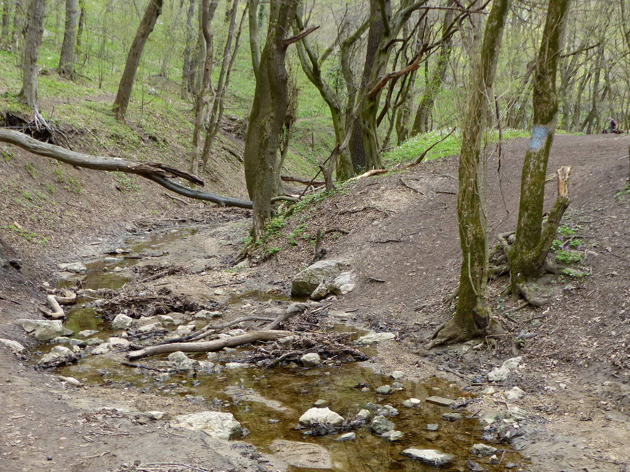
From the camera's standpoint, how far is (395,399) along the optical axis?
5304 mm

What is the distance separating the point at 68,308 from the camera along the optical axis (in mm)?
8282

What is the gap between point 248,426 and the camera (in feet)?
15.4

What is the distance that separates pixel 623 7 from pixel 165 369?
10652 mm

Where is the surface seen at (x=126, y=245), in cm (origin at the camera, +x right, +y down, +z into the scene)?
(-473, 25, 1314)

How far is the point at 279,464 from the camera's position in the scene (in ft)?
13.1

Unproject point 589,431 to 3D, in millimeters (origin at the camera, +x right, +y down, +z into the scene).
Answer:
(2333, 1668, 4362)

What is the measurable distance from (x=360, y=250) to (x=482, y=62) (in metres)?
5.06

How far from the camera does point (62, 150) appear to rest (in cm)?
709

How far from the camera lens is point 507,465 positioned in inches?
158

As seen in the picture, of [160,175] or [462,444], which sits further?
[160,175]

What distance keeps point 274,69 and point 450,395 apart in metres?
8.31

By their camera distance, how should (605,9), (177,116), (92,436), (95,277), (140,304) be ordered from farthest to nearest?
(177,116) → (605,9) → (95,277) → (140,304) → (92,436)

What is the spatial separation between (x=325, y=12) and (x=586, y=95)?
95.3ft

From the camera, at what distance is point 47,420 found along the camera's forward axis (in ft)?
13.9

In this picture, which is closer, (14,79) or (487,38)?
(487,38)

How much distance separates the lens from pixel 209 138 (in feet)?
68.0

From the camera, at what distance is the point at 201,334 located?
6.98 metres

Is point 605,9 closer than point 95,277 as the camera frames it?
No

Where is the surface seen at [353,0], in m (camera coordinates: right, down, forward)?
(1.68, -10.17, 22.45)

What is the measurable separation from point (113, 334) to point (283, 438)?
3.81m

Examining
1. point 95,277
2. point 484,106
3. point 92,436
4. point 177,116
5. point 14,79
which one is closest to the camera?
point 92,436

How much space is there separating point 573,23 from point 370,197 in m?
14.5
